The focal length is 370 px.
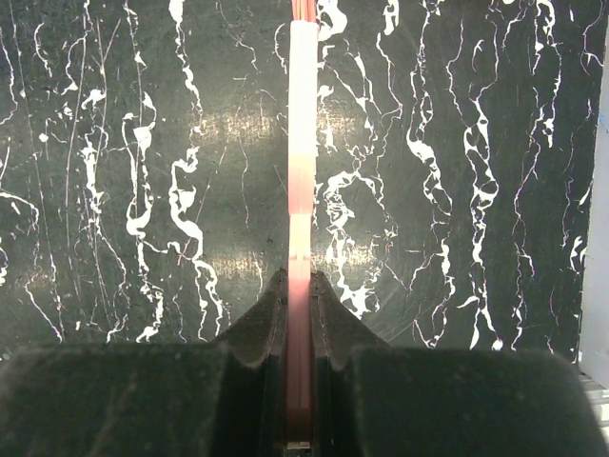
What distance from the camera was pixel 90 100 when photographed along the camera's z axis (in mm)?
304

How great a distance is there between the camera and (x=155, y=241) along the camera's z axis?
0.33 metres

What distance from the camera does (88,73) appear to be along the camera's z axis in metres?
0.30

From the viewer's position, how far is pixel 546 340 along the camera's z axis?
0.39 m

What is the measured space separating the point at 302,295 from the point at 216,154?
231 millimetres

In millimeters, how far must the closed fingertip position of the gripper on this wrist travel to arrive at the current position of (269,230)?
194

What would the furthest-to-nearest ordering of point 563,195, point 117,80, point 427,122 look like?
1. point 563,195
2. point 427,122
3. point 117,80

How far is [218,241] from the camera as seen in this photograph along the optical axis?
33.6 cm

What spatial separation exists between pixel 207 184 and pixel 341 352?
277 millimetres

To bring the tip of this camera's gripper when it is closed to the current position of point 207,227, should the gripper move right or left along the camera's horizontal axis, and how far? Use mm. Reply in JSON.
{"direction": "left", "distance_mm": 85}

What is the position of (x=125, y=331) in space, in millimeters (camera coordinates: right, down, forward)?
(-166, 92, 342)

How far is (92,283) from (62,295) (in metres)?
0.03

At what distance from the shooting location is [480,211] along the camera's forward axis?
0.36m

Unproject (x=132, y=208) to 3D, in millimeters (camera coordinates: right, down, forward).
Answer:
(-150, -21, 323)

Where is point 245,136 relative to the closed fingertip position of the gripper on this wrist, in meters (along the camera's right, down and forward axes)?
(-0.050, -0.102, 0.174)

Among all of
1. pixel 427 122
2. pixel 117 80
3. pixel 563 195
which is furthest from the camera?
pixel 563 195

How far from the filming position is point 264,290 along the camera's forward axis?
34.9 centimetres

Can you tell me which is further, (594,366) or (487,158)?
(594,366)

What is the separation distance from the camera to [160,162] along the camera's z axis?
31.9 centimetres

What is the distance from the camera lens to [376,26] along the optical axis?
318 millimetres

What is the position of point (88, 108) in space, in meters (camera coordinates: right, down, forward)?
(-0.179, -0.103, 0.305)

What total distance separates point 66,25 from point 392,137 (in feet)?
0.93

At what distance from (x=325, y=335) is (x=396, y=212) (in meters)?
0.28

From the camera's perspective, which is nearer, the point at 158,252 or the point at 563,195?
the point at 158,252

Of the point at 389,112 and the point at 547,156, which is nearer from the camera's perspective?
the point at 389,112

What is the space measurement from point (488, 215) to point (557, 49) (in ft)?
0.53

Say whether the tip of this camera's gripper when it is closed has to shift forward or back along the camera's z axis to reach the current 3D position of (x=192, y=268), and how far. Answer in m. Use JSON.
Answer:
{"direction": "forward", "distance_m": 0.189}
